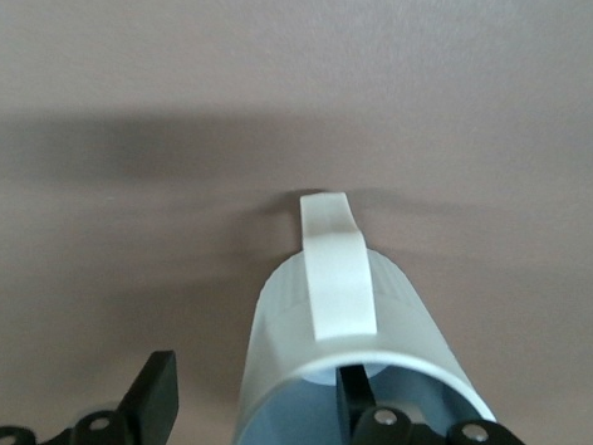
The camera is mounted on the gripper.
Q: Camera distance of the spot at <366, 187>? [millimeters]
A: About 211 mm.
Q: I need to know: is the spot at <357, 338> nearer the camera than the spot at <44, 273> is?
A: Yep.
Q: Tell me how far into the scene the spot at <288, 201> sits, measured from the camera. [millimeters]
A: About 212 mm.
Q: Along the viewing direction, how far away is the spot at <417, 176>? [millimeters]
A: About 209 mm.
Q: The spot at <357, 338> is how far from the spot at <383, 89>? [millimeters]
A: About 107 mm.
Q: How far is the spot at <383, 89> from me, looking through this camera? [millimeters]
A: About 198 mm.
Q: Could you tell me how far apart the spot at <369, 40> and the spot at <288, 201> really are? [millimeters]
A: About 75 mm.
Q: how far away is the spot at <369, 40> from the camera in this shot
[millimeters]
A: About 192 mm.
